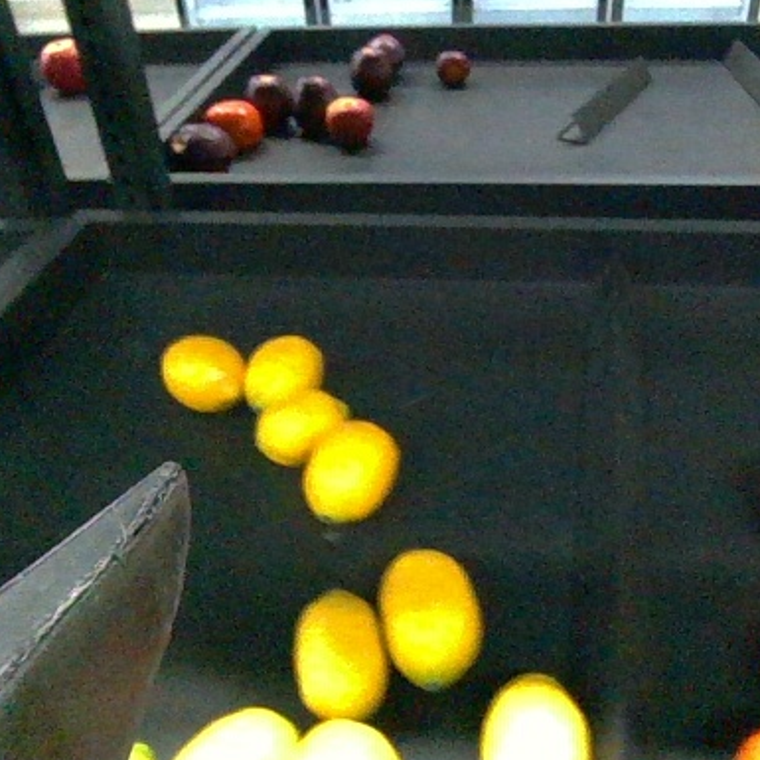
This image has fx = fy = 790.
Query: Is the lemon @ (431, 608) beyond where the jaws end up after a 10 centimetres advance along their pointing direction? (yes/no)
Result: yes
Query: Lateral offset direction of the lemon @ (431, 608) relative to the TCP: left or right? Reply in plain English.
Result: Measured against the claw, the lemon @ (431, 608) lies left.
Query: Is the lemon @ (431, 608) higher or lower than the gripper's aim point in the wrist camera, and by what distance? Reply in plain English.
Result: In the wrist view, the vertical jog that puts the tool tip in line with the lemon @ (431, 608) is 33.2 centimetres down.
